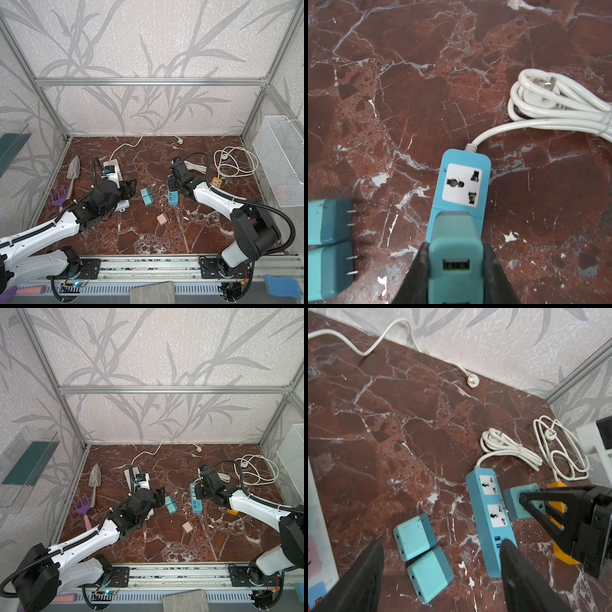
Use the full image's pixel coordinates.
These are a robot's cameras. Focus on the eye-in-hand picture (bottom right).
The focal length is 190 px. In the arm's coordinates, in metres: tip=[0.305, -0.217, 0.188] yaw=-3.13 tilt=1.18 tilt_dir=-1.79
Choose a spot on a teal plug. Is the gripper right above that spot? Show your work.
Teal plug: at (512, 499)
Spot straight below the gripper: (368, 577)
Gap right in the picture ≈ 0.170 m
Gap up in the picture ≈ 0.089 m
Picture right, in the arm's axes = (cos(yaw), sin(yaw)) = (cos(-3.13), sin(-3.13)) = (-1.000, -0.012)
Picture up, in the arm's axes = (-sin(yaw), cos(yaw)) = (0.012, -1.000)
Move = gap right × picture right + gap up × picture up = 0.170 × (-1.000, -0.012) + 0.089 × (0.012, -1.000) = (-0.169, -0.091) m
New position = tip + move = (0.305, -0.217) + (-0.169, -0.091) = (0.136, -0.308) m
Length of the move = √((-0.169)² + (-0.091)²) = 0.192 m
Lined up (within 0.02 m)? 0.192 ≥ 0.02, so no
